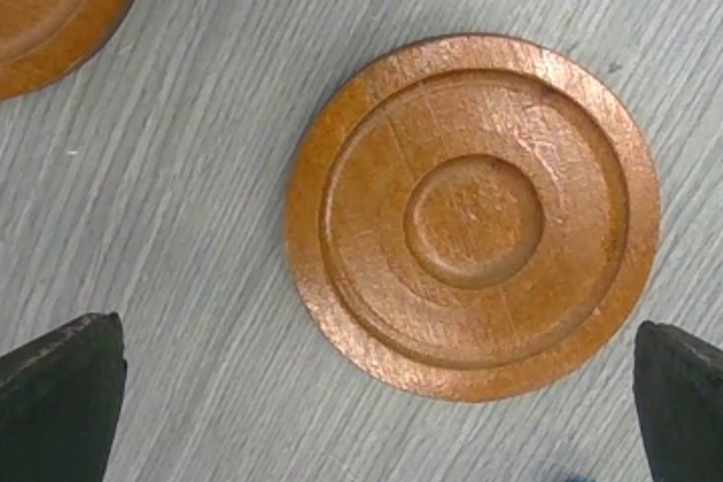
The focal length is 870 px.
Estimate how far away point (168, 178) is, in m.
0.259
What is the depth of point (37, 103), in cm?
25.3
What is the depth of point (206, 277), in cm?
26.7
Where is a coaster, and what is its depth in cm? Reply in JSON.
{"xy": [470, 204], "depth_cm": 25.6}
